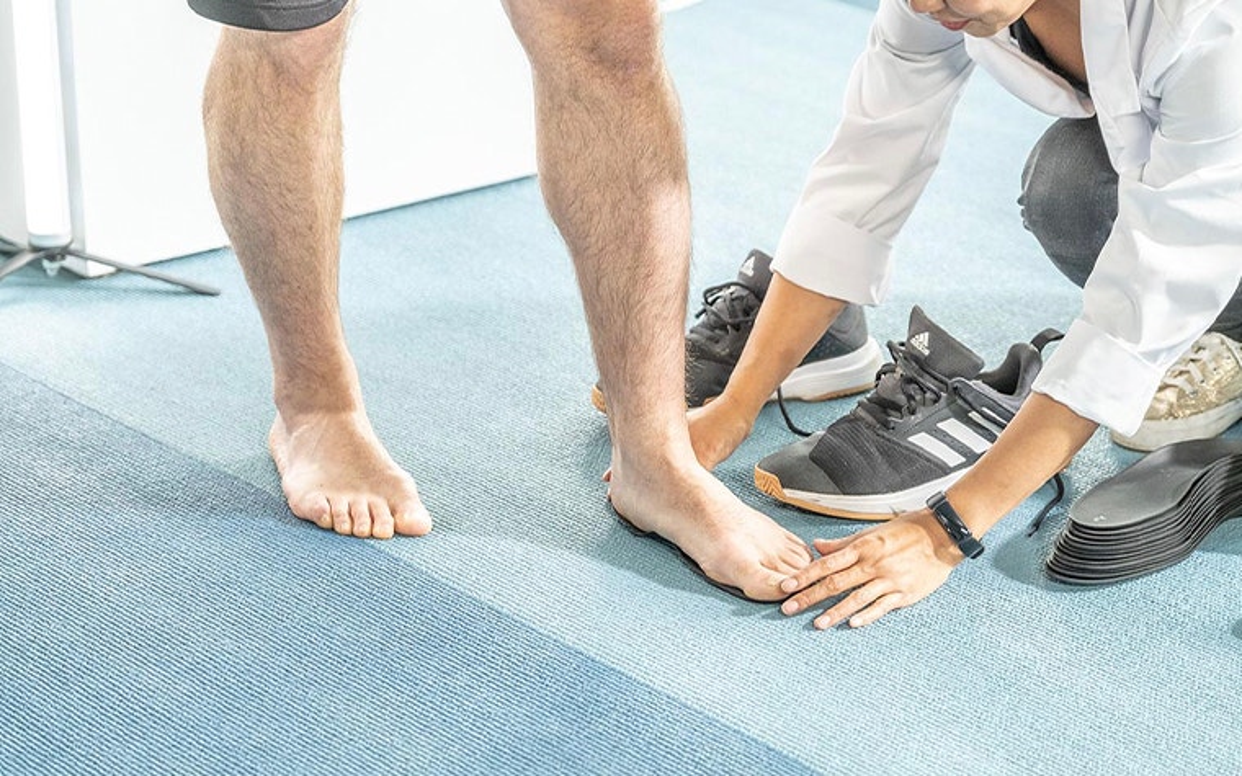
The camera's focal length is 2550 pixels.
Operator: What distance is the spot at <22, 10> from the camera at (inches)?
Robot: 104.2 inches
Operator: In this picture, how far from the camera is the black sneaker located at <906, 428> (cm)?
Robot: 234.1 centimetres
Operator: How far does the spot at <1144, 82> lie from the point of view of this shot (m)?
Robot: 2.083 metres
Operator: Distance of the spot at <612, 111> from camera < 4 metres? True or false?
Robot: true
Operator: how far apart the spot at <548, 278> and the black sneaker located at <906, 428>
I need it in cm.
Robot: 62.4 centimetres
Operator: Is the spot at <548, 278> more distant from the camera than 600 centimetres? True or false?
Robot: false
